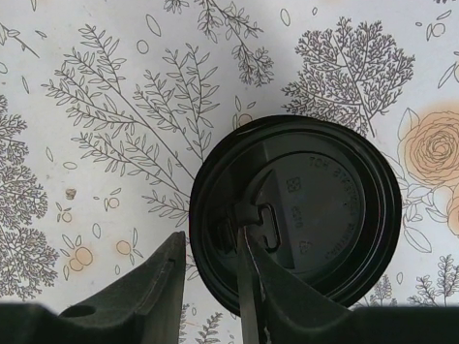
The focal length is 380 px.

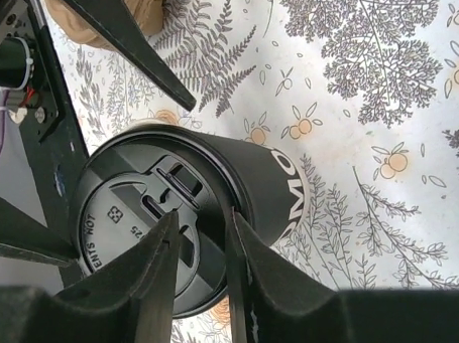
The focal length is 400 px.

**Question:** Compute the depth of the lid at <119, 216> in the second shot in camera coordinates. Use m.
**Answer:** roughly 0.176 m

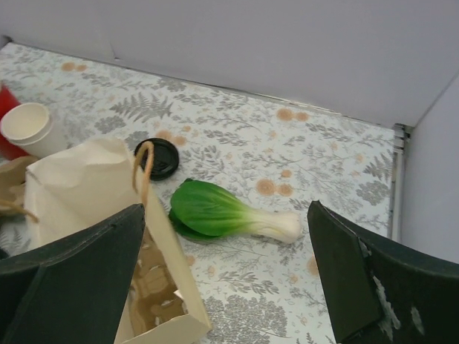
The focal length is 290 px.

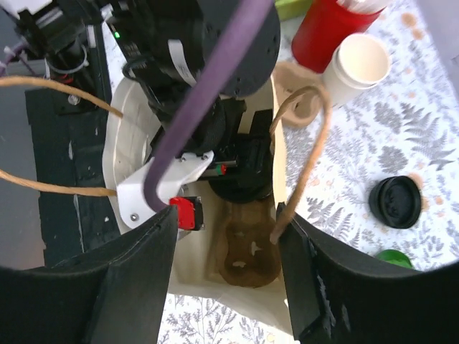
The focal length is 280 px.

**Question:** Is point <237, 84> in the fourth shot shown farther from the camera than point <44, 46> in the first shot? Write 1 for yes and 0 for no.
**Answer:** 0

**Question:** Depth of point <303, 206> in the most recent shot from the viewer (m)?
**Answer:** roughly 0.495 m

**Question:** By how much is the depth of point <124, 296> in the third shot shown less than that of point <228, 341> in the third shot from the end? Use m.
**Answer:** 0.184 m

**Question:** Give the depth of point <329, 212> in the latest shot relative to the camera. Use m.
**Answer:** roughly 0.499 m

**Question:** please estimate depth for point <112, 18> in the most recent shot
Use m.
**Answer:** roughly 0.179 m

